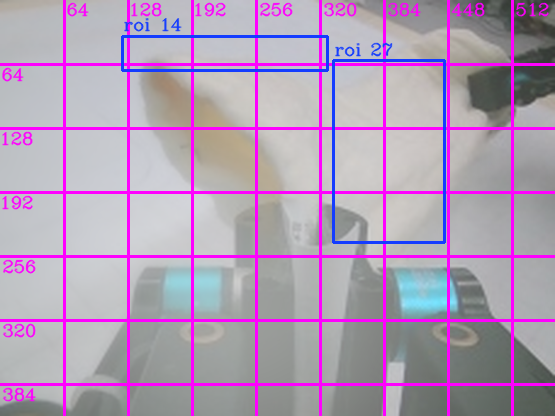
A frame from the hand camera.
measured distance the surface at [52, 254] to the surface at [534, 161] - 0.317 metres
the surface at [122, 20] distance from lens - 0.420 metres
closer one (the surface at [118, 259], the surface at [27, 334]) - the surface at [27, 334]
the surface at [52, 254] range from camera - 0.211 metres
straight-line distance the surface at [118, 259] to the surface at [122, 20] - 0.273 metres
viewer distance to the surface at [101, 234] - 0.226 metres
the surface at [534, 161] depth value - 0.373 metres
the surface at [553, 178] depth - 0.359 metres
